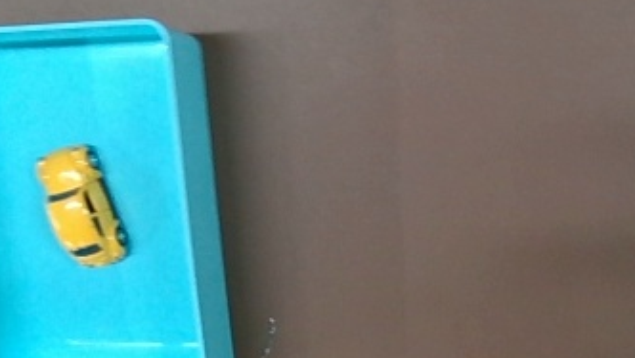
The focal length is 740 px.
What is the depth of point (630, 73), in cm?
60.9
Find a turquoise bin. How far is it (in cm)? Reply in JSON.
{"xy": [27, 343], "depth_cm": 68.6}
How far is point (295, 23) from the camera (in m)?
0.608
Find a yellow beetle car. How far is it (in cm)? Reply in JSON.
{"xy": [87, 224], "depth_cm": 63.1}
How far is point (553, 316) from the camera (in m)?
0.663
